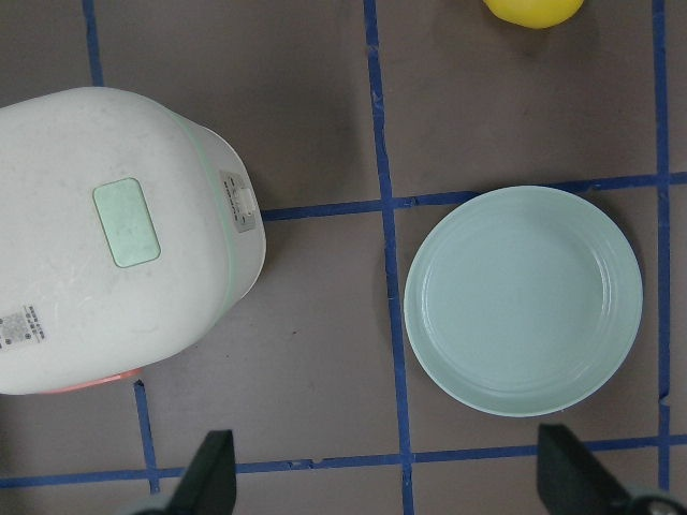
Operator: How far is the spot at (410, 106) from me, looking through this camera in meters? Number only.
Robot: 0.433
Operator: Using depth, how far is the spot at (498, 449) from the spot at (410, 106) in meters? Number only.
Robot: 0.328
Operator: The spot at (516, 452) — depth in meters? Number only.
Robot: 0.469
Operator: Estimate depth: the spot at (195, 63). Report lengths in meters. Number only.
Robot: 0.437
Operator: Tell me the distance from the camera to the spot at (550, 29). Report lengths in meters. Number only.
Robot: 0.420
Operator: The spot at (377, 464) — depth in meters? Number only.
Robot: 0.476
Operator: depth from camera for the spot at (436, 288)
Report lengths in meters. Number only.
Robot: 0.439
